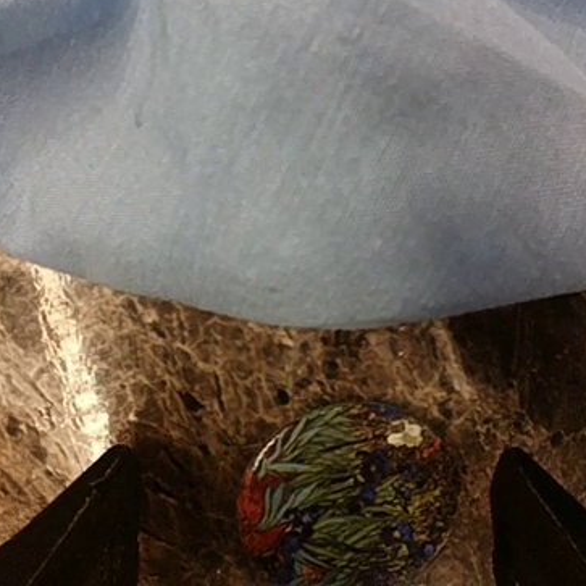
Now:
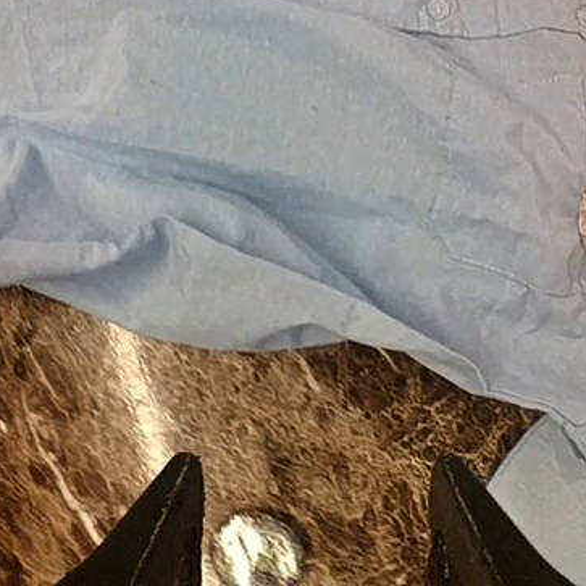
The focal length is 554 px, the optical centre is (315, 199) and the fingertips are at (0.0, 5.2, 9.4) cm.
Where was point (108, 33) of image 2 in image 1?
out of view
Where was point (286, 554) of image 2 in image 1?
out of view
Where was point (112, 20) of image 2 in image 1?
out of view
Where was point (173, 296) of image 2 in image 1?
[145, 161]
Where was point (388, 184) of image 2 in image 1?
out of view
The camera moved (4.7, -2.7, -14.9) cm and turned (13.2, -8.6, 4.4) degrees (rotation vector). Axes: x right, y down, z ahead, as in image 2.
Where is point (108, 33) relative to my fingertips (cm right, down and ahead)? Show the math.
Match in image 1: out of view, so can't triangulate
Depth by eye ~ 26.7 cm
Right of the camera ~ -10.8 cm
Down from the camera ~ -8.7 cm
Offset = (right, down, depth) - fingertips = (-10.8, -8.7, 26.7) - (0.0, 5.2, 9.4) = (-10.8, -13.9, 17.3) cm
Between the fingers? no
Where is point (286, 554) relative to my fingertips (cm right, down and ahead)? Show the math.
Match in image 1: out of view, so can't triangulate
Depth by eye ~ 21.3 cm
Right of the camera ~ -1.3 cm
Down from the camera ~ 15.9 cm
Offset = (right, down, depth) - fingertips = (-1.3, 15.9, 21.3) - (0.0, 5.2, 9.4) = (-1.3, 10.7, 11.9) cm
Between the fingers? no
